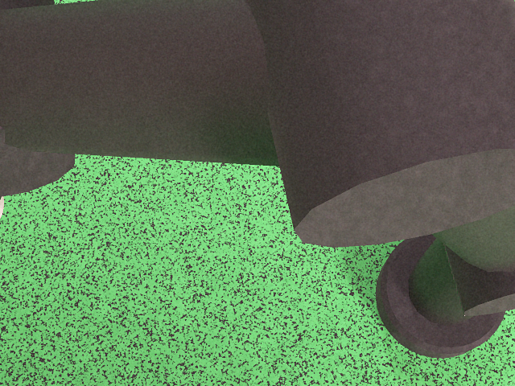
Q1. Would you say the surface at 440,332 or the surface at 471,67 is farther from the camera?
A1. Of the surface at 440,332 and the surface at 471,67, the one with the larger depth is the surface at 440,332.

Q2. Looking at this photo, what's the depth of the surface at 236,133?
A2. Looking through the camera, the surface at 236,133 is about 9.2 inches away.

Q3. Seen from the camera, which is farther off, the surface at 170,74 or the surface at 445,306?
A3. Seen from the camera, of the surface at 170,74 and the surface at 445,306 the further one is the surface at 445,306.

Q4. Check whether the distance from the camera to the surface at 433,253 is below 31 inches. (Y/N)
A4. Y

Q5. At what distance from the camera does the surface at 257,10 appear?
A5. The depth at the surface at 257,10 is 8.7 inches.

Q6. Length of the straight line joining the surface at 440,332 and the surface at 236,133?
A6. The surface at 440,332 and the surface at 236,133 sit about 16.1 inches from each other.

